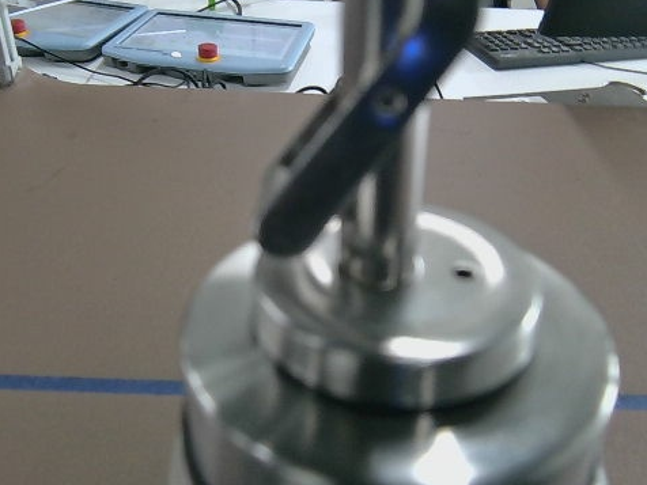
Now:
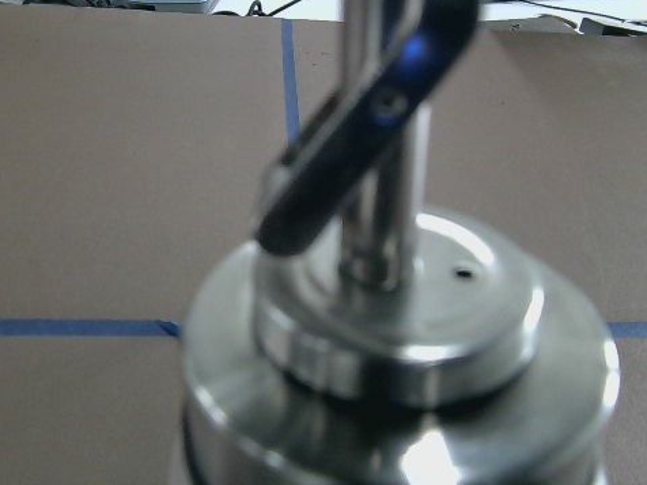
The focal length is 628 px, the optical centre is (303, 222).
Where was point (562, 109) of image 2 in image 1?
[635, 184]
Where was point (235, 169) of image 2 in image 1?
hidden
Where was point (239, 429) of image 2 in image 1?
moved
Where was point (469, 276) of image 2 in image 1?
moved
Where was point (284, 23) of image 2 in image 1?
hidden
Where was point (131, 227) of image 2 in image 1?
hidden
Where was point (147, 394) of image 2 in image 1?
hidden
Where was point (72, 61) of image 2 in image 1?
[187, 140]
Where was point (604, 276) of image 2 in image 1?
out of view
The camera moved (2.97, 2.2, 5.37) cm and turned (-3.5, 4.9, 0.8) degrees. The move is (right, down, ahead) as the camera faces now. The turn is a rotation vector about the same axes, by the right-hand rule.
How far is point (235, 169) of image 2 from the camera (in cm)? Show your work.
In image 1: hidden, so can't triangulate
Depth ~ 41.1 cm
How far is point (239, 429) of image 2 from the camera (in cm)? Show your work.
In image 1: it moved, so can't triangulate
Depth ~ 11.8 cm
